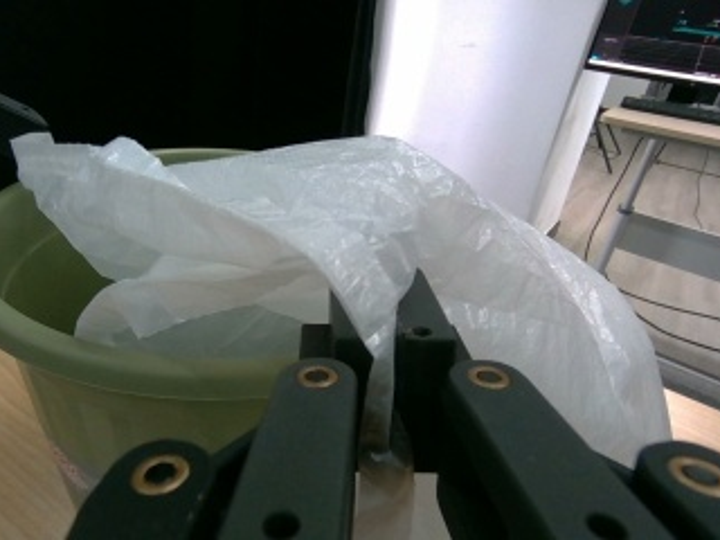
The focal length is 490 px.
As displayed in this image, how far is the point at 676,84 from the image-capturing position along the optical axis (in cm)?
155.6

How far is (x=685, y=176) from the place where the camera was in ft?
12.523

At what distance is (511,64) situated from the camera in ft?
5.427

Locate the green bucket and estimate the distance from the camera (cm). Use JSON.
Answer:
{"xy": [23, 327], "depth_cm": 14.0}

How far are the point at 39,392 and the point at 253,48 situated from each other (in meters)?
1.565

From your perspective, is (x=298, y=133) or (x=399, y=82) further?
(x=399, y=82)

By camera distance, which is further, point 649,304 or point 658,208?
point 658,208

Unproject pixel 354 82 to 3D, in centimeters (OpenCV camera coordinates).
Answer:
(-2.0, -58.5, 152.3)

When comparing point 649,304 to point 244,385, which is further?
point 649,304

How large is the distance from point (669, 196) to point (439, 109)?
225.6cm

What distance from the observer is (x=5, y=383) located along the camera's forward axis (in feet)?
1.193

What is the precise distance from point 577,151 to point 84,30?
1892 millimetres

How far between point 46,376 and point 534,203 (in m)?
1.832

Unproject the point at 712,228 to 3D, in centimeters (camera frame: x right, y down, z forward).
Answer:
(197.4, -23.4, 286.5)

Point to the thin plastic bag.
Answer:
(327, 214)

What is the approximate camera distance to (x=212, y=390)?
5.17 inches

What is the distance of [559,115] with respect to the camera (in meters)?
1.648

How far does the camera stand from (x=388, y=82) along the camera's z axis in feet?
6.157

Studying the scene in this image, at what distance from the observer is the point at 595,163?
391.5 centimetres
